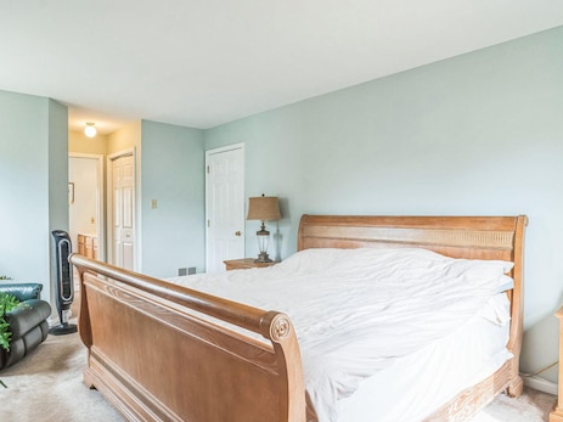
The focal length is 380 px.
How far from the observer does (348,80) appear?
3.60 meters

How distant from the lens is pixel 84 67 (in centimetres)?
305

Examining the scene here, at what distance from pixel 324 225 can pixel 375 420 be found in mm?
2435

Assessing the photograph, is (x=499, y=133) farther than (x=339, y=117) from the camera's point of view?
No

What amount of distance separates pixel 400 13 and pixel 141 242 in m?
3.80

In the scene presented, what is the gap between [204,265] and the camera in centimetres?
537

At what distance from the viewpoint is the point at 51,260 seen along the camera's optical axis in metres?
3.84

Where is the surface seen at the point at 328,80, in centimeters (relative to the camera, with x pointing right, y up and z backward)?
(42, 119, -358)

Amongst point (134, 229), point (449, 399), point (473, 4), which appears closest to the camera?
point (449, 399)

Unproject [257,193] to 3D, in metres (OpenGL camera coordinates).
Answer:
(-0.31, 0.21, -4.64)

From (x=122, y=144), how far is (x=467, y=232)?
4.48m

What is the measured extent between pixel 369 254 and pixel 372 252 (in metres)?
0.04

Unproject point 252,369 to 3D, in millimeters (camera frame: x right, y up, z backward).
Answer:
(-101, -531, -1244)

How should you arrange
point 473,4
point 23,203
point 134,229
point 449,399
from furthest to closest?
1. point 134,229
2. point 23,203
3. point 473,4
4. point 449,399

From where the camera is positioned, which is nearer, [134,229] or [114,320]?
[114,320]

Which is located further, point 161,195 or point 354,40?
point 161,195

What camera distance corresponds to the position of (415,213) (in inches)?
130

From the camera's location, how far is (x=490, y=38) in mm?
2823

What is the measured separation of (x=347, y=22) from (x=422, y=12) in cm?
44

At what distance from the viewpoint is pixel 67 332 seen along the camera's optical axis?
11.7 feet

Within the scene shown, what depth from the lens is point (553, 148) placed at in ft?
8.86

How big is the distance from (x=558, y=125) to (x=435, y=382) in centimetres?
195

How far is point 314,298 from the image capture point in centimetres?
222
